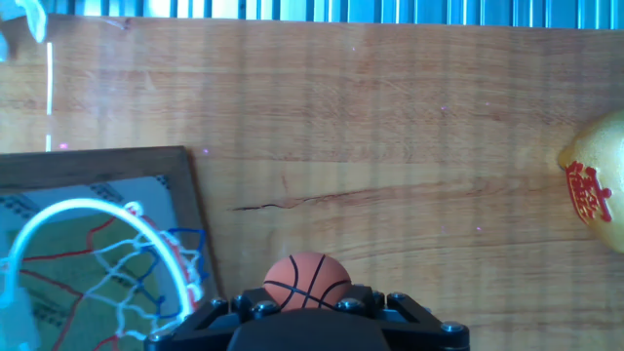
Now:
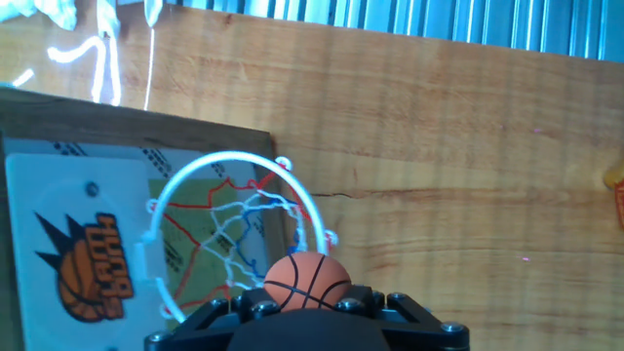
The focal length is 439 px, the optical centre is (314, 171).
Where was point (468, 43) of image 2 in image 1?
[397, 24]
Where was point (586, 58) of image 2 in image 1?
[531, 26]
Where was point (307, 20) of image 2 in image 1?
[215, 16]
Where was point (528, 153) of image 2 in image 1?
[472, 140]
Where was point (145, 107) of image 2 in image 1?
[47, 132]
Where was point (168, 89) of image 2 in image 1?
[68, 109]
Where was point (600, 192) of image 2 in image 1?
[554, 175]
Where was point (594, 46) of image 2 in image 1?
[540, 12]
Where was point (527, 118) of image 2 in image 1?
[469, 101]
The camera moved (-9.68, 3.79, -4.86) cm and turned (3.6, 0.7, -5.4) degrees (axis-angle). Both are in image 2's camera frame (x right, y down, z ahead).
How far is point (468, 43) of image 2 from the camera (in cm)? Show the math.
Same point in image 1: (397, 24)
Lens distortion: small
Without the rotation = (397, 24) rotated by (-3.6, -0.7, 5.4) degrees = (402, 62)
Disparity in x = 402 − 468 = -66 px
Pixels from centre = 402 − 314 = 88 px
Depth = (focal length × move right − pixels from centre × move ahead) / disparity = (439 × (-9.68) − 88 × (-4.86)) / (-66) = (-4249.52 − (-427.68)) / (-66) = -3821.84 / (-66) = 57.9 cm
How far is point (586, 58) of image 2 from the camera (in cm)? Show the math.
Same point in image 1: (531, 26)
Lens distortion: small
Without the rotation = (531, 26) rotated by (-3.6, -0.7, 5.4) degrees = (532, 77)
Disparity in x = 532 − 586 = -54 px
Pixels from centre = 532 − 314 = 218 px
Depth = (focal length × move right − pixels from centre × move ahead) / disparity = (439 × (-9.68) − 218 × (-4.86)) / (-54) = (-4249.52 − (-1059.48)) / (-54) = -3190.04 / (-54) = 59.1 cm
